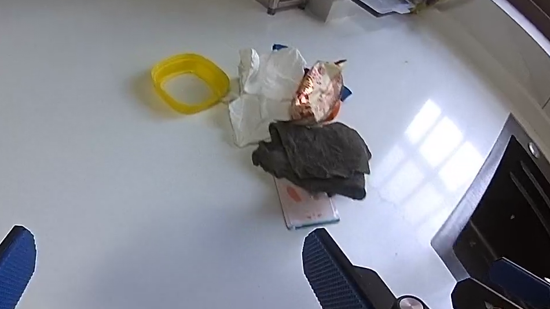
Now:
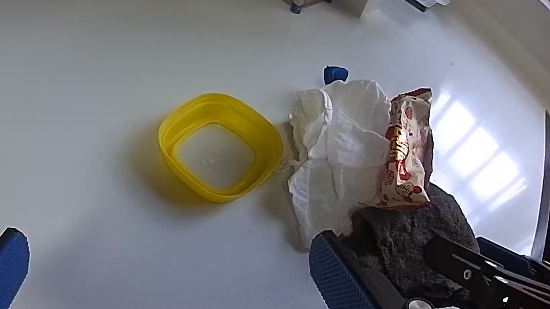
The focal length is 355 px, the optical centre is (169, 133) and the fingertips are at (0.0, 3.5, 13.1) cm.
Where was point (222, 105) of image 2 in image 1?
[196, 61]
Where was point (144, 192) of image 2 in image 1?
[138, 103]
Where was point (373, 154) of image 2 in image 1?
[288, 92]
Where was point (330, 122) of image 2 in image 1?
[257, 69]
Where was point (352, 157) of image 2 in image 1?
[273, 93]
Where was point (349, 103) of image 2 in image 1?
[277, 61]
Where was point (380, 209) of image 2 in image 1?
[288, 124]
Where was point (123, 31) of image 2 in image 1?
[140, 16]
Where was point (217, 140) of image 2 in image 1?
[190, 81]
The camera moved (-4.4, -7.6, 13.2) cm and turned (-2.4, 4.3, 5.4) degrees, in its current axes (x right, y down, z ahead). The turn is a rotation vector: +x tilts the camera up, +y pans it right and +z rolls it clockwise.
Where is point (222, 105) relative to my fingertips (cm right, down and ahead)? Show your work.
In image 1: (196, 61)
Lens distortion: small
Corrected for the turn = (196, 61) rotated by (2.4, -4.3, -5.4) degrees = (162, 45)
Parallax in x = 162 - 222 = -60 px
Pixels from centre = 162 - 169 = -7 px
Depth = (focal length × move right - pixels from centre × move ahead) / parallax = (355 × (-4.4) - (-7) × 13.2) / (-60) = (-1562 - (-92.4)) / (-60) = -1469.6 / (-60) = 24.5 cm
Right of the camera = (x - centre x) × depth / focal length = (222 - 169) × 24.5 / 355 = 3.7 cm
Down from the camera = (y - centre y) × depth / focal length = (105 - 133) × 24.5 / 355 = -1.9 cm
From the fingertips = (right, down, depth) - fingertips = (3.7, -1.9, 24.5) - (0.0, 3.5, 13.1) = (3.7, -5.4, 11.4) cm
Between the fingers? no
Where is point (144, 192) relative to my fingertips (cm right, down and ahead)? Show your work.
In image 1: (138, 103)
Lens distortion: small
Corrected for the turn = (138, 103) rotated by (2.4, -4.3, -5.4) degrees = (107, 92)
Parallax in y = 92 - 192 = -100 px
Pixels from centre = 92 - 133 = -41 px
Depth = (focal length × move down - pixels from centre × move ahead) / parallax = (355 × (-7.6) - (-41) × 13.2) / (-100) = (-2698 - (-541.2)) / (-100) = -2156.8 / (-100) = 21.6 cm
Right of the camera = (x - centre x) × depth / focal length = (144 - 169) × 21.6 / 355 = -1.5 cm
Down from the camera = (y - centre y) × depth / focal length = (192 - 133) × 21.6 / 355 = 3.6 cm
From the fingertips = (right, down, depth) - fingertips = (-1.5, 3.6, 21.6) - (0.0, 3.5, 13.1) = (-1.5, 0.1, 8.5) cm
Between the fingers? no
